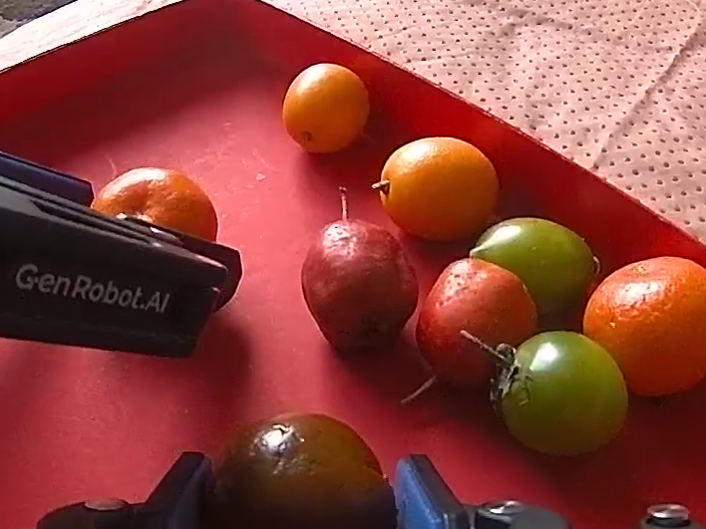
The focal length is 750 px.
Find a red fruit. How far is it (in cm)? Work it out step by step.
Location: (475, 309)
Opposite edges: (430, 367), (514, 273)
Size in pixels = √((514 − 430)² + (367 − 273)²) = 126 px
Physical size ≈ 3.2 cm
Depth = focal length × physical size ÷ size in pixels = 750 × 3.2 ÷ 126 = 19.0 cm
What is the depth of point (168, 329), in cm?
12.4
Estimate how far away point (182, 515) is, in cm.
11.1
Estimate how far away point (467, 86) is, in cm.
30.0
